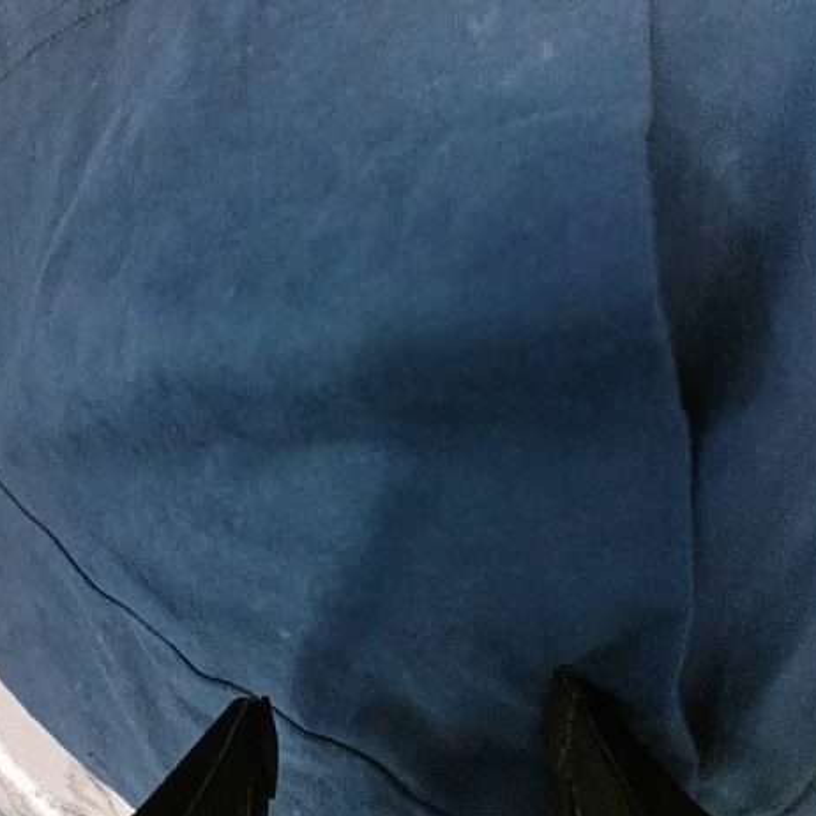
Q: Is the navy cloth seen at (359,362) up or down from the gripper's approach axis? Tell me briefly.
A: Move up.
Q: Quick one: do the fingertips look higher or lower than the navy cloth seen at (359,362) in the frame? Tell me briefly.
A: The fingertips are lower in the frame.
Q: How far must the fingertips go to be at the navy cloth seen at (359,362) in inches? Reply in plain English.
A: Distance from the fingertips to the navy cloth seen at (359,362): 2.4 in.
